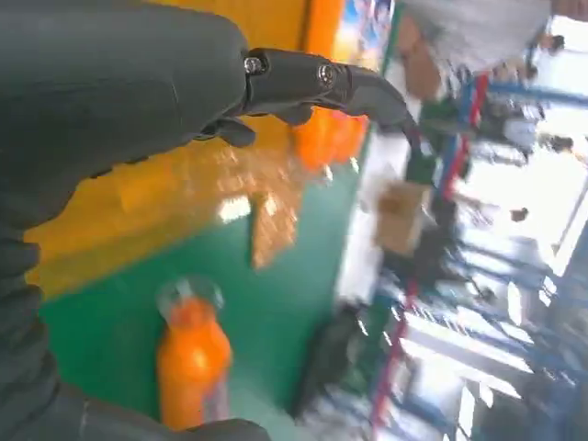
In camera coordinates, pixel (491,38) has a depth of 35.7 in.
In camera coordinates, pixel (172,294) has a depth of 15.4 in.
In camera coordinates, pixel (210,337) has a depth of 15.4 in.
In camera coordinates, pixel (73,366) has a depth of 12.3 in.
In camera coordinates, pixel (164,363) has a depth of 15.0 in.
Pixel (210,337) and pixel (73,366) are 4.7 in apart.
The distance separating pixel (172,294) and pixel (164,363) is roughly 2.6 in.
